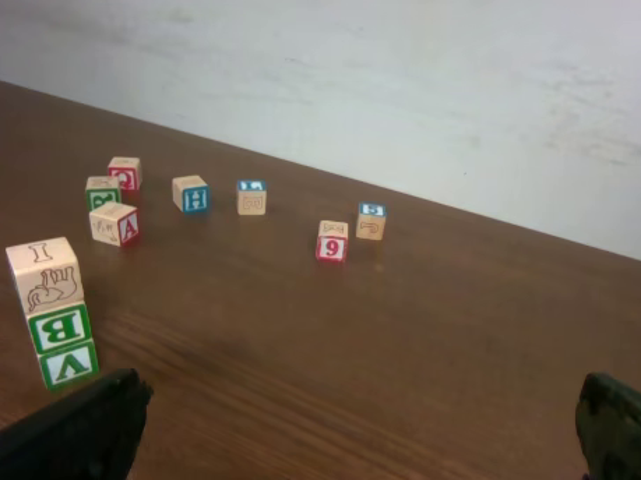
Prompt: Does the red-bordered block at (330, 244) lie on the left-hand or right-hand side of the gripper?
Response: left

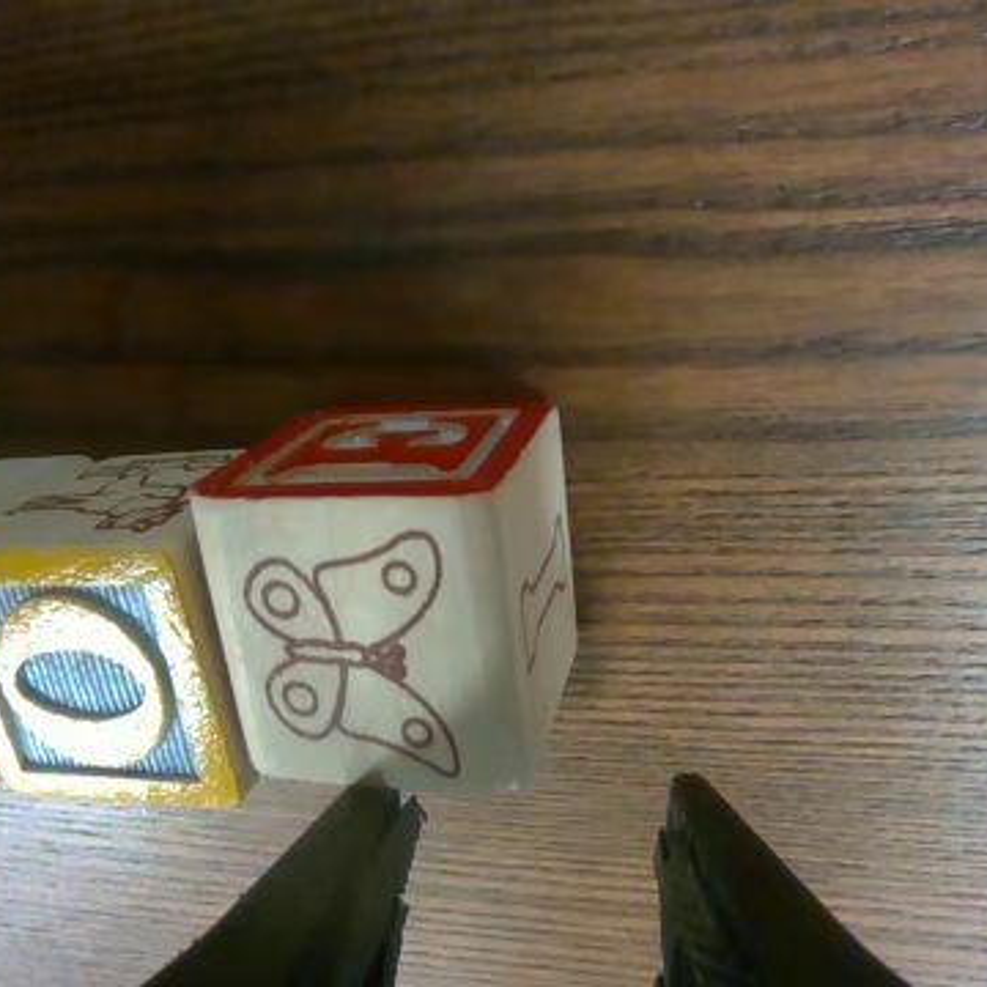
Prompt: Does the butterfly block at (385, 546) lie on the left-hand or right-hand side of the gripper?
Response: left

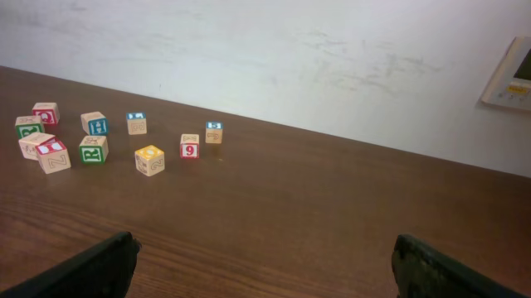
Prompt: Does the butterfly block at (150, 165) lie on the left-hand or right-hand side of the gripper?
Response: left

